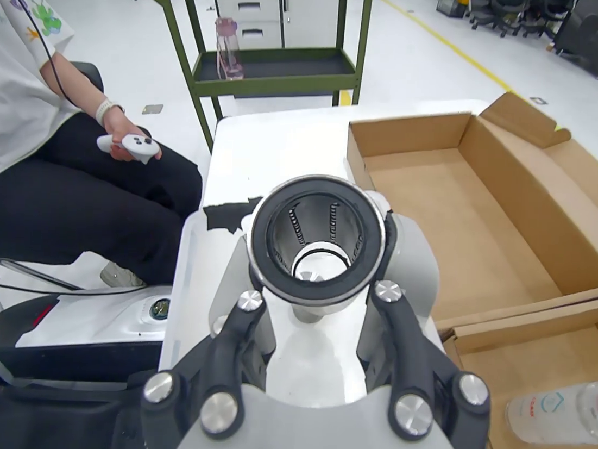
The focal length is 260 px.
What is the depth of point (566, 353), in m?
0.249
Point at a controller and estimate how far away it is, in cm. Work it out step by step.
Location: (139, 146)
Edge pixels: (99, 136), (157, 153)
Apparent span = sqrt((157 - 99)**2 + (153 - 136)**2) = 60 px
Physical span ~ 12.2 cm
Distance = focal length * physical span / apparent span = 260 * 12.2 / 60 = 52.9 cm
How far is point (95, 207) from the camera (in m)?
0.474
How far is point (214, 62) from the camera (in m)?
1.081
